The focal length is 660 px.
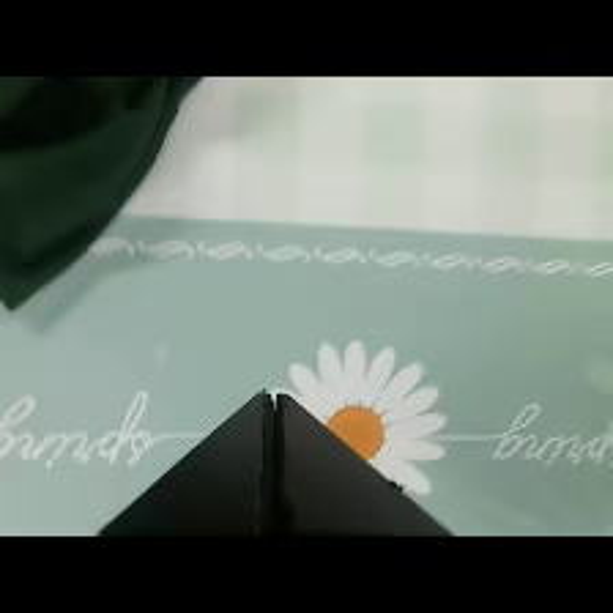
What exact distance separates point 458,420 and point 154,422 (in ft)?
0.610

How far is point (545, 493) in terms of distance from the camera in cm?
42.3

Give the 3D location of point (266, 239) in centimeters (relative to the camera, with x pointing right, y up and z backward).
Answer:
(-1.1, 4.6, -38.8)

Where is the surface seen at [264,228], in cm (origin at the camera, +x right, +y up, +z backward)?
(-1.3, 5.2, -38.7)

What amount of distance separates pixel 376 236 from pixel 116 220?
15.3cm

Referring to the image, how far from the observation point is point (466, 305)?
0.408m

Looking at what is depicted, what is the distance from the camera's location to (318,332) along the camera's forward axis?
394mm

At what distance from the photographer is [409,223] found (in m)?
0.401

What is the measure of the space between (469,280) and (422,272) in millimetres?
31

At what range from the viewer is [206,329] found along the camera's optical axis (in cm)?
38.4

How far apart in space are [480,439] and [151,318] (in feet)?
0.709

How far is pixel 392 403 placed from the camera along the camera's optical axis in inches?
15.84

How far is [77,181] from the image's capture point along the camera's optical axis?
33.9 centimetres

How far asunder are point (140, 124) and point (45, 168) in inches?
2.31

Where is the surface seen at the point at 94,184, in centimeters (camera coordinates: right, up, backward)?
(-10.0, 7.0, -34.5)

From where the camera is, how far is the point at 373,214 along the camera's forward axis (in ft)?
1.303

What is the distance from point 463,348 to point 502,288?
1.77 inches

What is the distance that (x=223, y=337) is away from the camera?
0.386m
